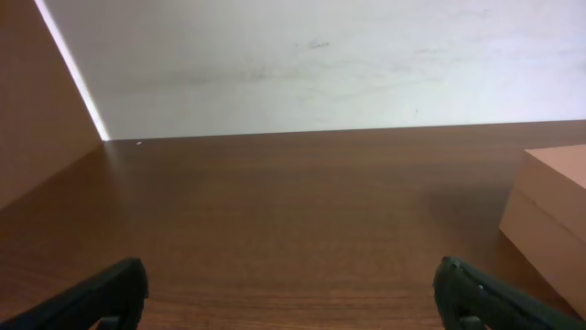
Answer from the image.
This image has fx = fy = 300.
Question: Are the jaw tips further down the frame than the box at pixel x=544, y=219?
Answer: yes

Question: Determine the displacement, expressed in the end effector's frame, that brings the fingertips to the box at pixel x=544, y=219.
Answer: right 0.230 meters / down 0.090 meters / forward 0.150 meters

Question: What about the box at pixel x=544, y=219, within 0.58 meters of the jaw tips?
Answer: yes

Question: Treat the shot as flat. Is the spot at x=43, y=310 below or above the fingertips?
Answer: below

